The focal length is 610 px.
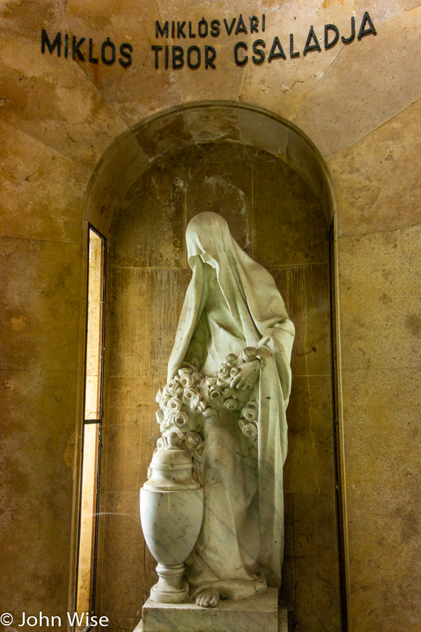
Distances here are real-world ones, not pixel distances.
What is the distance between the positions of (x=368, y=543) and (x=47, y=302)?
8.10 feet

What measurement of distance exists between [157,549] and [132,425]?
60.4 inches

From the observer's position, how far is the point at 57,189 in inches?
163

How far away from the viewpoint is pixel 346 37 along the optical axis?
4035mm

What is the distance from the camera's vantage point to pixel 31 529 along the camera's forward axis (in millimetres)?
3785

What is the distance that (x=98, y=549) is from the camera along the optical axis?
446 centimetres

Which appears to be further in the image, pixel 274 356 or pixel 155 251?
pixel 155 251

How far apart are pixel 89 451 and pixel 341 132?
9.40ft

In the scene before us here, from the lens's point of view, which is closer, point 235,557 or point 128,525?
point 235,557

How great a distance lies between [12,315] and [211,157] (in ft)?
6.93

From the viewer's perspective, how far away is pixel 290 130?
4.25m

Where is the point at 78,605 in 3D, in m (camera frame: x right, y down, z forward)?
(-0.93, 2.05, 4.34)

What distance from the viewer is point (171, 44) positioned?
4.33 m

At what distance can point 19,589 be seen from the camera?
3.72 m

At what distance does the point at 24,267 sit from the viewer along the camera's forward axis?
13.2ft

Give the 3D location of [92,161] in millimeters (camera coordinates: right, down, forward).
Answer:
(-810, -1064, 4207)

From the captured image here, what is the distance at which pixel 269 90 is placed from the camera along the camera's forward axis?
13.8 ft

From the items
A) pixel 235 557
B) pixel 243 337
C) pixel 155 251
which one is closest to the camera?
pixel 235 557

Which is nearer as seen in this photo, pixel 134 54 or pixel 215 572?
pixel 215 572

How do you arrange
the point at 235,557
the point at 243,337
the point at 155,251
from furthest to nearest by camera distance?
the point at 155,251
the point at 243,337
the point at 235,557

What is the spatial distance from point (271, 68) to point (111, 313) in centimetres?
215

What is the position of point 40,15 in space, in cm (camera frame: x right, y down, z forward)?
(-118, -209, 425)

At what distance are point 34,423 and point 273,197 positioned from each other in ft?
8.21
